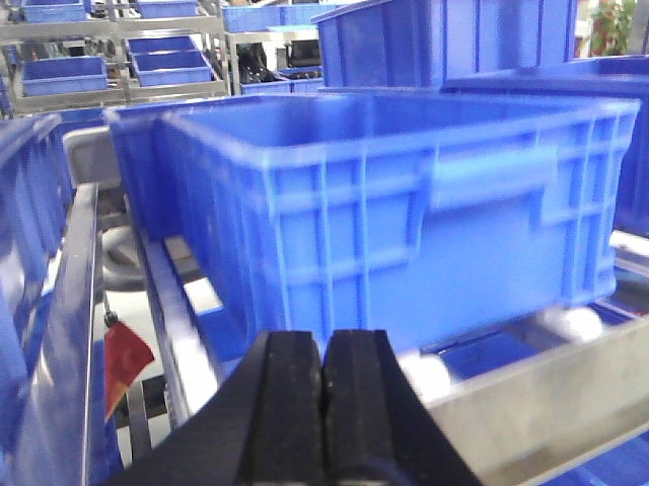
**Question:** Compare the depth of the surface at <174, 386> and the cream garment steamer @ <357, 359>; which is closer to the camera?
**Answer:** Not in this picture

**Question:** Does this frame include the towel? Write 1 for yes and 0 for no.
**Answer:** 0

